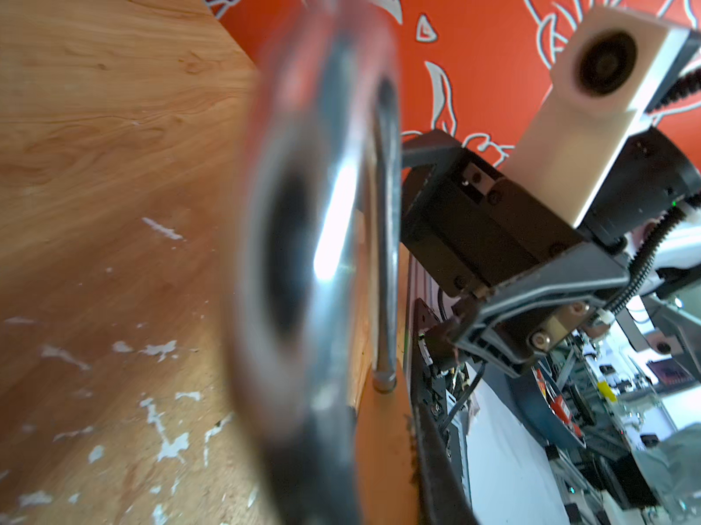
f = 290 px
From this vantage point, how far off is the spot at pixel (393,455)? about 67 mm
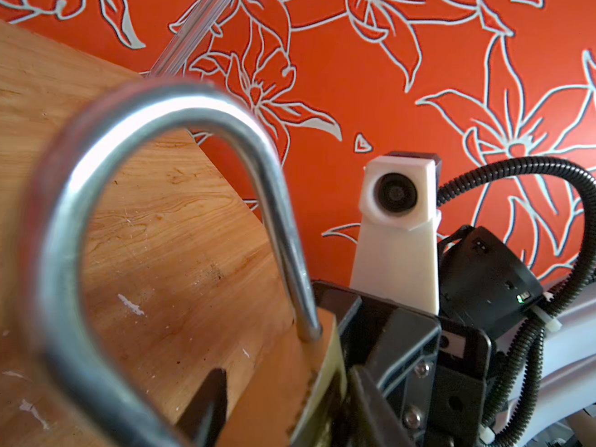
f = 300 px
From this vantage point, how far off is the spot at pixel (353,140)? about 649 mm
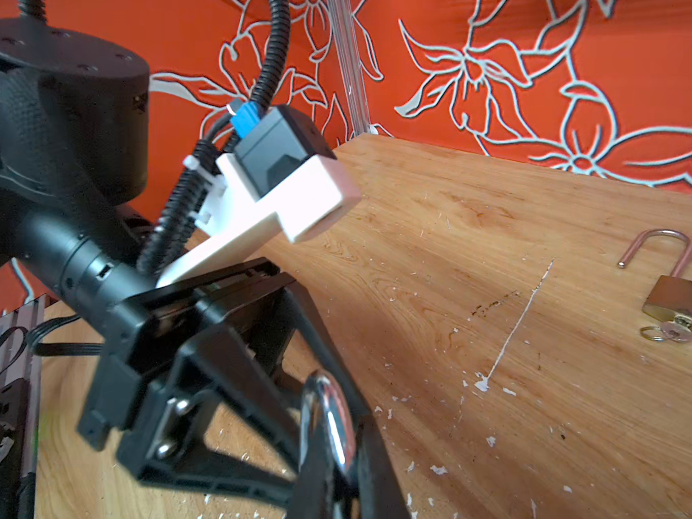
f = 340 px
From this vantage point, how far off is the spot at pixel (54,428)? about 372 mm
